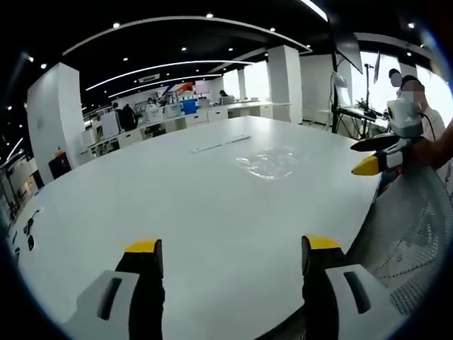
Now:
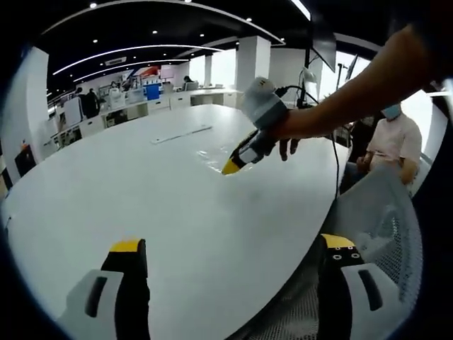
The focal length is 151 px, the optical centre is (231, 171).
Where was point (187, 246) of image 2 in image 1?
[224, 247]
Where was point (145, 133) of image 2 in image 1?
[185, 143]
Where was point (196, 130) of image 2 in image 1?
[236, 140]
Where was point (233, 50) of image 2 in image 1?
[264, 62]
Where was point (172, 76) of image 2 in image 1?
[207, 92]
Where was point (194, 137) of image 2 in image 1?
[234, 146]
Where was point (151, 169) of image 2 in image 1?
[191, 175]
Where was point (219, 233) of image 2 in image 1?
[258, 235]
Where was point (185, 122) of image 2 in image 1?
[224, 132]
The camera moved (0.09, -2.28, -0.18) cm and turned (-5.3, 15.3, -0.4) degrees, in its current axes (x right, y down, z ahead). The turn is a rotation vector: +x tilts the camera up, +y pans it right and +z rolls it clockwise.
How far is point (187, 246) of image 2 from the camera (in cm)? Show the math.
Match in image 1: (224, 247)
Lens distortion: too large to triangulate
Depth ~ 21.0 cm
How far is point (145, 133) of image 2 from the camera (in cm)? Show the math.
Match in image 1: (185, 143)
Lens distortion: too large to triangulate
Depth ~ 63.9 cm
